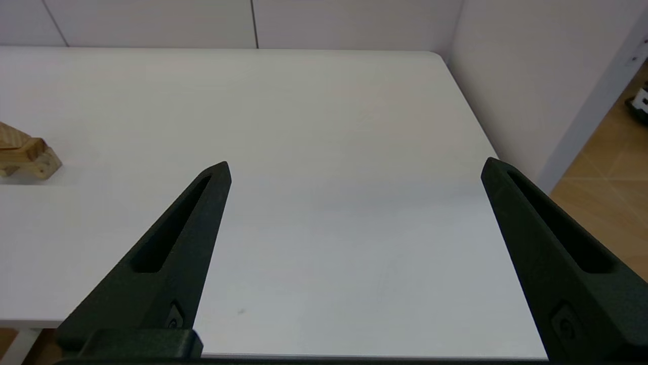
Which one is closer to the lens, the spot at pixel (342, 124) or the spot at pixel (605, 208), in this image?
The spot at pixel (342, 124)
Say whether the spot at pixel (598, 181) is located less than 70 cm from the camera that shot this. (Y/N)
N
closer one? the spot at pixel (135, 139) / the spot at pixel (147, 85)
The spot at pixel (135, 139)
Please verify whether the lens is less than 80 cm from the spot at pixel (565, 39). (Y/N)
Y
